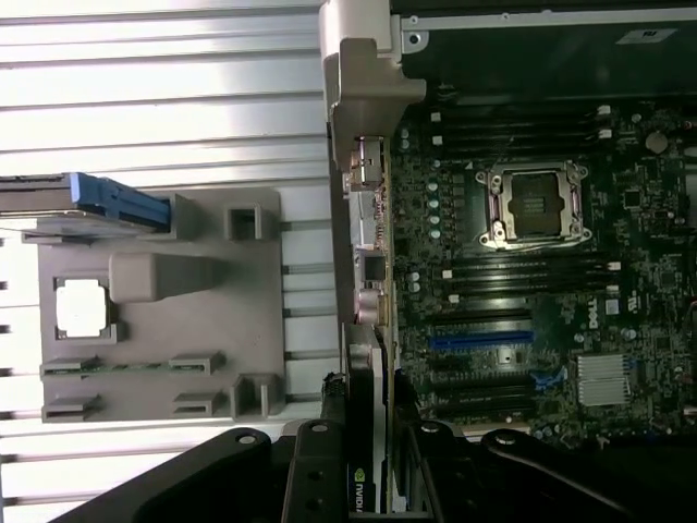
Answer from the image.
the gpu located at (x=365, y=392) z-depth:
13.5cm.
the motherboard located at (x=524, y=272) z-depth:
38.0cm.
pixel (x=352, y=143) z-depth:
14.9cm.
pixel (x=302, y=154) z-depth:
39.6cm.
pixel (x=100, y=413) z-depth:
38.4cm.
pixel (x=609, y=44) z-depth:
27.1cm.
